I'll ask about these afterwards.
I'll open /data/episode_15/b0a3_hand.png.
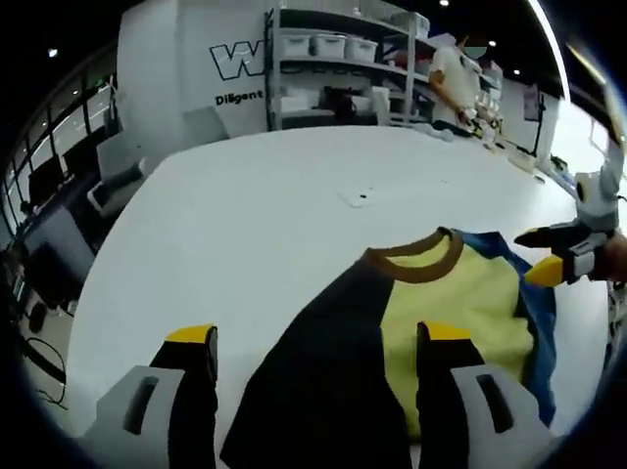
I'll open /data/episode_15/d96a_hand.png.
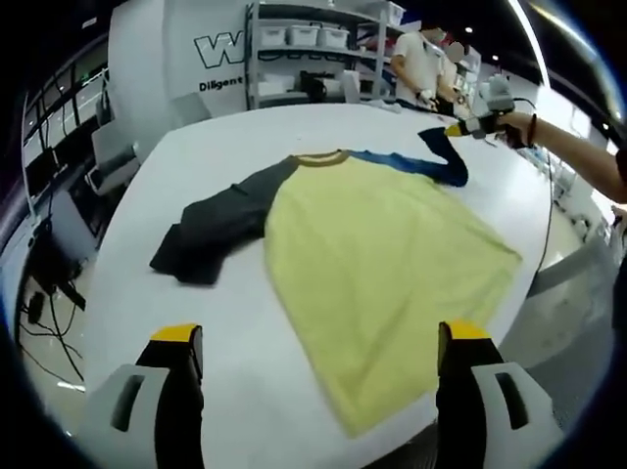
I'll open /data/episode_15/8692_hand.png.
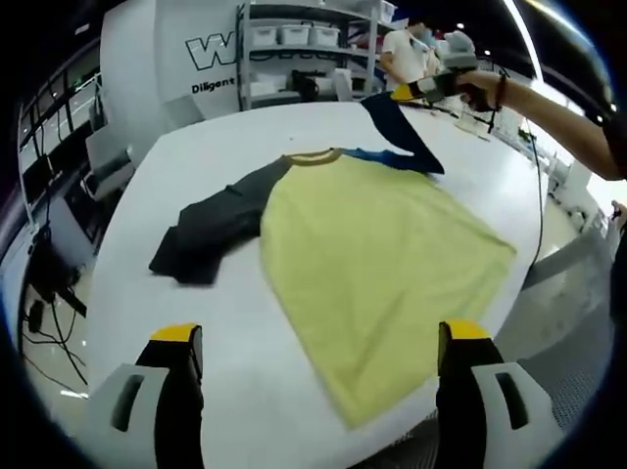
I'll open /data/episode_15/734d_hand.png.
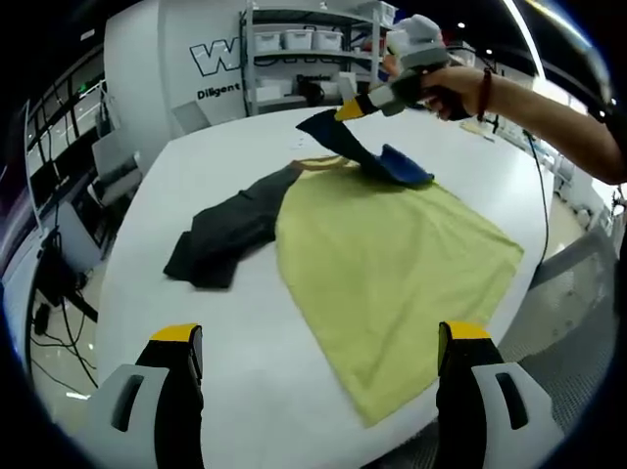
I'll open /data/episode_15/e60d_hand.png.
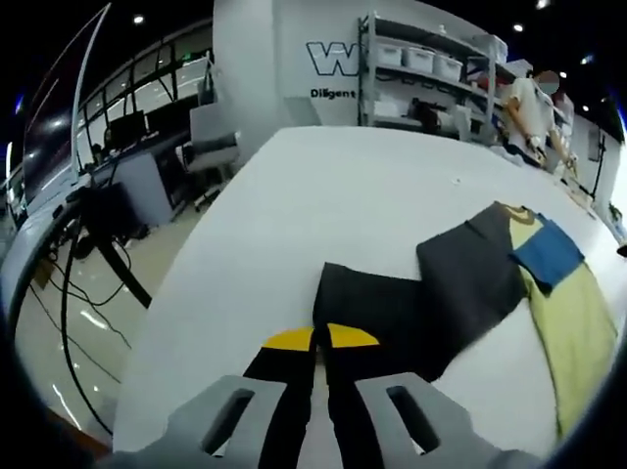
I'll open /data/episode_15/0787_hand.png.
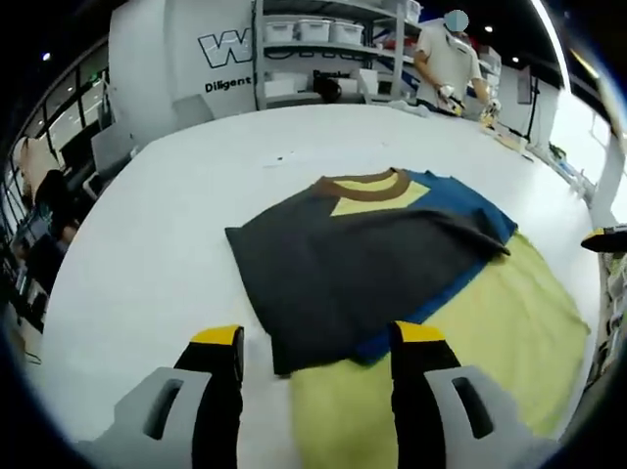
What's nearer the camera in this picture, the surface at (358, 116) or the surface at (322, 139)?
The surface at (322, 139).
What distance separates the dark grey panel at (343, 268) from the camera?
Approx. 16.4 centimeters.
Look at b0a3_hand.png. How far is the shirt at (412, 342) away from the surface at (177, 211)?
Approx. 37.7 centimeters.
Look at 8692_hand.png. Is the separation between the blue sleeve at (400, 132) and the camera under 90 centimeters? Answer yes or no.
Yes.
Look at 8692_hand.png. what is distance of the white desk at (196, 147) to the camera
Approx. 52.0 centimeters.
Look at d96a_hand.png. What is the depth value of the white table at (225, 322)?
Approx. 17.1 centimeters.
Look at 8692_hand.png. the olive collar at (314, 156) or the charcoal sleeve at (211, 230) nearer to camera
The charcoal sleeve.
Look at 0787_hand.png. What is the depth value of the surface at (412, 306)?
Approx. 13.9 centimeters.
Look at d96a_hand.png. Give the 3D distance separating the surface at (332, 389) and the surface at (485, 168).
Approx. 76.5 centimeters.
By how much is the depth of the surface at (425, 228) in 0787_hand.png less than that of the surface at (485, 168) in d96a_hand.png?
31.5 centimeters.
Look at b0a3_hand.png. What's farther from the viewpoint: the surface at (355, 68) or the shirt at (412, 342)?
The surface at (355, 68).
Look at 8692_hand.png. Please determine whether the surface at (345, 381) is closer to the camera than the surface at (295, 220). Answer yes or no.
Yes.
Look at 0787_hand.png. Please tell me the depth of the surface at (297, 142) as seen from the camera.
Approx. 40.3 centimeters.
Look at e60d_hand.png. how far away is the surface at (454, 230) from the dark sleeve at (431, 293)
Approx. 12.0 centimeters.
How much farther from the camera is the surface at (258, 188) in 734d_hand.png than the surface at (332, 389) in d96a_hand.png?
21.7 centimeters.
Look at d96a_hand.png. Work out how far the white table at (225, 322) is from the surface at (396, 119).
Approx. 105.0 centimeters.
